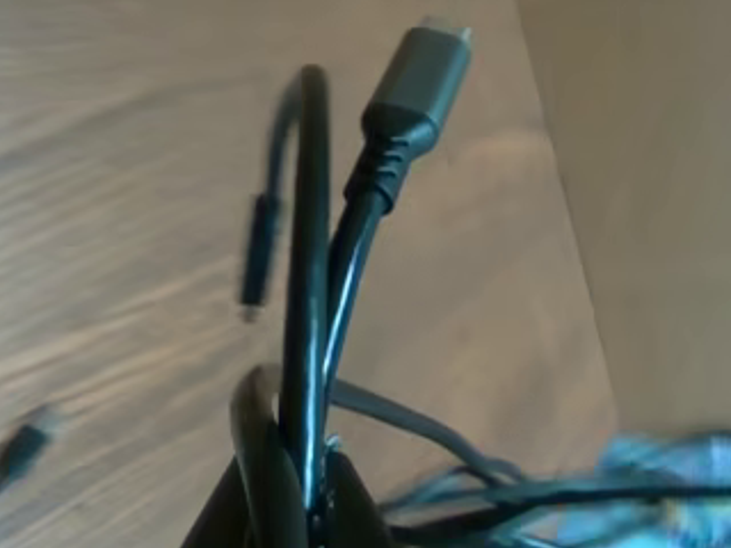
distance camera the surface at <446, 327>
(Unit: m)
0.710 metres
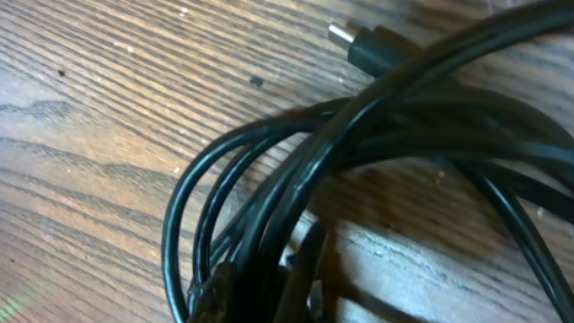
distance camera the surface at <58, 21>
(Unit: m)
0.132 metres
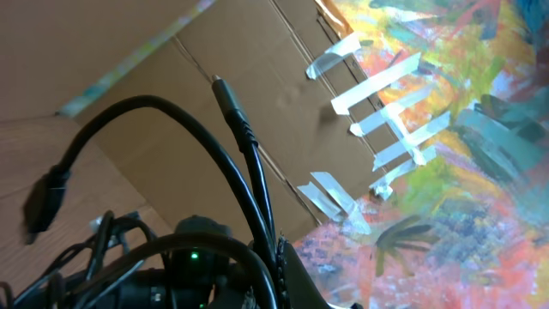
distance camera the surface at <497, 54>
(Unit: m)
0.919 metres
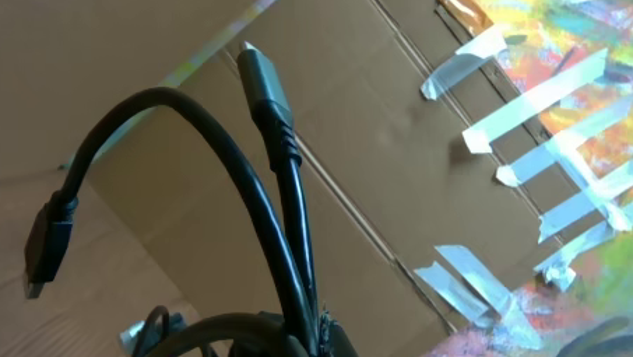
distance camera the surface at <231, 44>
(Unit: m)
0.973 metres
